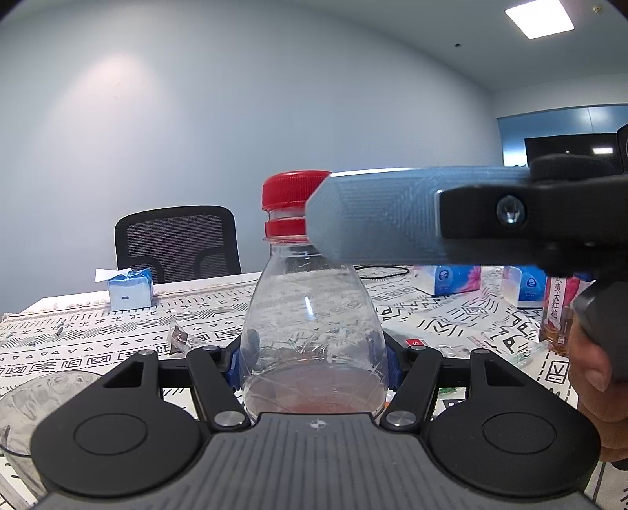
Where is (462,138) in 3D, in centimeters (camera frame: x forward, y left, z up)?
(243.2, -145.1, 132.4)

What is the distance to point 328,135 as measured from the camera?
5.901 feet

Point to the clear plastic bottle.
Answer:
(312, 334)

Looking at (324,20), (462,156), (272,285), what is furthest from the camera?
(462,156)

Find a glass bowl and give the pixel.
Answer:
[24, 412]

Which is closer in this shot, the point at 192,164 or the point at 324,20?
the point at 192,164

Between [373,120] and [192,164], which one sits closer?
[192,164]

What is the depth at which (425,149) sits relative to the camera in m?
2.188

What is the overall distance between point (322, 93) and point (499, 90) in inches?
100.74

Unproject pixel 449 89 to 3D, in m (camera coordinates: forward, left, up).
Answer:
(2.305, -1.330, 1.838)

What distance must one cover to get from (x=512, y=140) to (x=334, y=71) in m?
2.421

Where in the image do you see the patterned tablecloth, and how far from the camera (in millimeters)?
(98,337), 372 millimeters

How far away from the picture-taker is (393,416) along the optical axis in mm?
62

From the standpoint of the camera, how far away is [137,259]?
839mm

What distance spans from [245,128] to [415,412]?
1.802m

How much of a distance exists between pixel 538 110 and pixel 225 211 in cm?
362.4

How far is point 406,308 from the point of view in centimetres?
49.2

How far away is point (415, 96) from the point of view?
2103 mm

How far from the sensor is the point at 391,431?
0.190ft

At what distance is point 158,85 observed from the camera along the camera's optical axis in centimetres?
127.9
